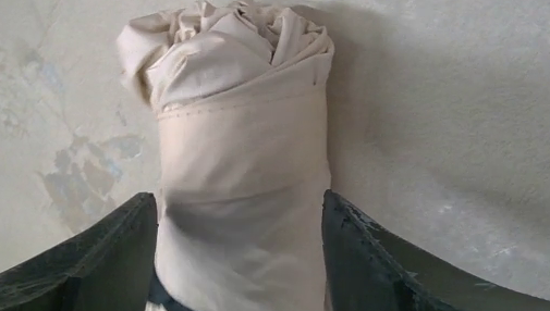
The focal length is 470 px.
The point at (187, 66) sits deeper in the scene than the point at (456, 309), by 8 cm.
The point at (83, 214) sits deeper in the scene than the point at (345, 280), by 19 cm.
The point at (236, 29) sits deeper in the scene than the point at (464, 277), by 6 cm.
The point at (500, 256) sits 16 cm from the camera.
